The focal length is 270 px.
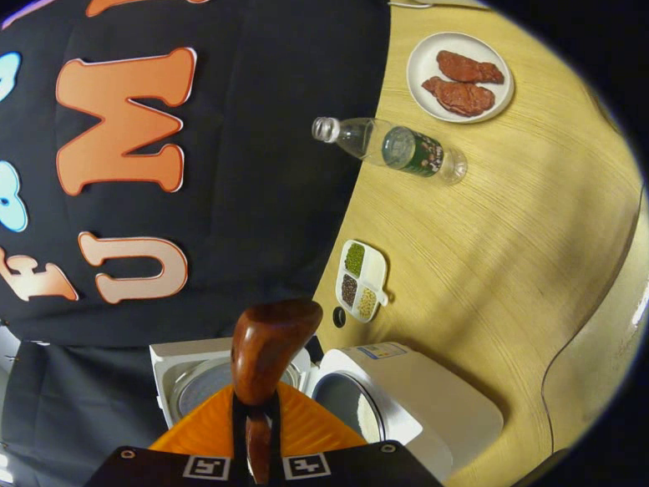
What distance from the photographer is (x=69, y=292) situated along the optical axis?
56.0cm

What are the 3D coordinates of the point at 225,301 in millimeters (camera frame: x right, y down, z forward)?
(-333, 225, 855)

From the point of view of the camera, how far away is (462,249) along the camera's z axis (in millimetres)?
369

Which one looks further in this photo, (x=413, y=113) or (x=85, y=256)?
(x=85, y=256)

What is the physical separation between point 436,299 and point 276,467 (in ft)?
1.339

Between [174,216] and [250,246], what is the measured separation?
0.230 m

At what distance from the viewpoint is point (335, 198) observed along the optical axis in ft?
2.320

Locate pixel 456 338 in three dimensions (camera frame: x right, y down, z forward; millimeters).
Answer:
(215, 154, 356)

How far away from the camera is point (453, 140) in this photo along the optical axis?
36.8cm

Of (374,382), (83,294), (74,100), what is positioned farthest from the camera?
(83,294)

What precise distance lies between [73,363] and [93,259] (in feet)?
2.358

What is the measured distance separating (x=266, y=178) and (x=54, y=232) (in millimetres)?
591

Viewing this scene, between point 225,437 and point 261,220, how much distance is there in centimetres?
63.2

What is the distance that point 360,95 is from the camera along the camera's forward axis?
1.749ft

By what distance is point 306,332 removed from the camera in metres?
0.095

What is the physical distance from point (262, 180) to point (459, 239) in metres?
0.438

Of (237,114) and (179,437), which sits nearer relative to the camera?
(179,437)

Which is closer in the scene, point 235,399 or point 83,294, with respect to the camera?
point 235,399

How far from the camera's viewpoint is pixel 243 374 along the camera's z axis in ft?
0.303

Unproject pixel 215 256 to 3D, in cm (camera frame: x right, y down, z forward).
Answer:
(-29.9, 3.7, 69.3)

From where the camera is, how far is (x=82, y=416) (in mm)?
477

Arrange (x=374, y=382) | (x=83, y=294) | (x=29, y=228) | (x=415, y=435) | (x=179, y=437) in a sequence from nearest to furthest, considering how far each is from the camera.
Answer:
(x=179, y=437) → (x=415, y=435) → (x=374, y=382) → (x=29, y=228) → (x=83, y=294)

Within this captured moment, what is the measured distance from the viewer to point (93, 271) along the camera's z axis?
558 millimetres
